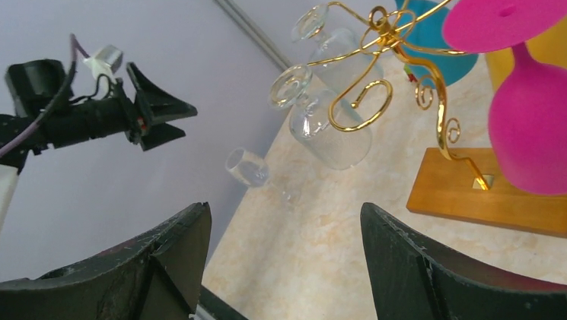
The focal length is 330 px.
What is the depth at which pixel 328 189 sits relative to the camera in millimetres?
715

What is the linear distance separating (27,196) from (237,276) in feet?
1.532

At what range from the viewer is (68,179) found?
0.723 meters

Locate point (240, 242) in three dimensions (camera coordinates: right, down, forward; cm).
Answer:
(-10.6, 20.5, 82.2)

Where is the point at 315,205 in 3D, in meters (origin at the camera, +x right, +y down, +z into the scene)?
(0.070, 0.099, 0.716)

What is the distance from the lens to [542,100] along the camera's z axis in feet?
0.743

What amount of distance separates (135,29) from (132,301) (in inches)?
33.75

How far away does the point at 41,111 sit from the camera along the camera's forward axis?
45.0 centimetres

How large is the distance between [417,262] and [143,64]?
858 mm

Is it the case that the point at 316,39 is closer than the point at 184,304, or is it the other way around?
the point at 184,304

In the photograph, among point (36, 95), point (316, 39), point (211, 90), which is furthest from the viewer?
point (211, 90)

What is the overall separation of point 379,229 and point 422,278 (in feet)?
0.123

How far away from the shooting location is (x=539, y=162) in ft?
0.817

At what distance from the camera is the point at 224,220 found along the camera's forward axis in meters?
0.961

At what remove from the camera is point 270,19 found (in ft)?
3.022

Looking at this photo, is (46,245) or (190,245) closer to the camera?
(190,245)

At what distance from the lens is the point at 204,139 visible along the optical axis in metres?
0.916

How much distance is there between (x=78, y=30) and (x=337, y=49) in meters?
0.633

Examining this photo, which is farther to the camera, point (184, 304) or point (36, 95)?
point (36, 95)

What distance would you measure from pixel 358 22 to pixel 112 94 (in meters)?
0.578

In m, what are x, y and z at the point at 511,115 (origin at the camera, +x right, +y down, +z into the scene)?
(0.173, -0.034, 0.244)

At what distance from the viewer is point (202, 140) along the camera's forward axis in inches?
35.88

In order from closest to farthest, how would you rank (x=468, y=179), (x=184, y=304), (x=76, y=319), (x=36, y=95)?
(x=76, y=319), (x=184, y=304), (x=36, y=95), (x=468, y=179)
